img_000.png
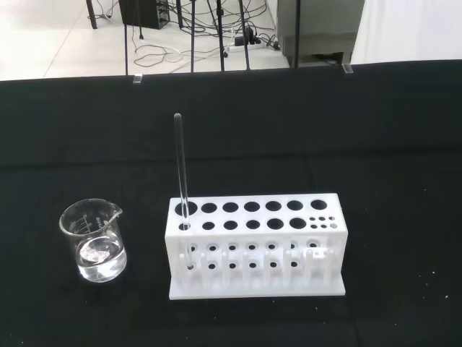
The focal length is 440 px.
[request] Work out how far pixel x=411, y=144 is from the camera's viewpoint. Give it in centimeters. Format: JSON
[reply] {"answer_cm": 82.7}
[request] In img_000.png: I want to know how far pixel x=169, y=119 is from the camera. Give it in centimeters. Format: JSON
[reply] {"answer_cm": 90.6}
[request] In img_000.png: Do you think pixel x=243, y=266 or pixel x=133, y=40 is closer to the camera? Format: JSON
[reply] {"answer": "pixel x=243, y=266"}
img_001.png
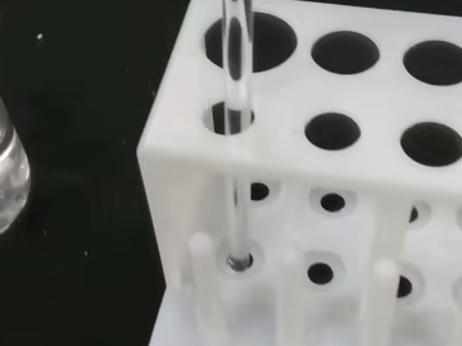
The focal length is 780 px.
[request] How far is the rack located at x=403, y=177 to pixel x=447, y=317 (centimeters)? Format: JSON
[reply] {"answer_cm": 8.8}
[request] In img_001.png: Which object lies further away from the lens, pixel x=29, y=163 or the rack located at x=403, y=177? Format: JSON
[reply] {"answer": "pixel x=29, y=163"}
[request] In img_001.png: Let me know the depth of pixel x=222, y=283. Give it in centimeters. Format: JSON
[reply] {"answer_cm": 28.9}
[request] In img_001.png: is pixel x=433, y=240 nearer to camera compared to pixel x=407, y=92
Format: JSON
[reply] {"answer": false}
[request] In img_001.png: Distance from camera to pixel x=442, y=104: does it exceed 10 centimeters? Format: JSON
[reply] {"answer": true}
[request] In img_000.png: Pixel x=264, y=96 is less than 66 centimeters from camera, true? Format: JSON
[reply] {"answer": false}
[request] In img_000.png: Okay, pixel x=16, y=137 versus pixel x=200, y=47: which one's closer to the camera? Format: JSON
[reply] {"answer": "pixel x=16, y=137"}
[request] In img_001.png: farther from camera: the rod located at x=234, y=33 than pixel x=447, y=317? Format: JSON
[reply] {"answer": false}
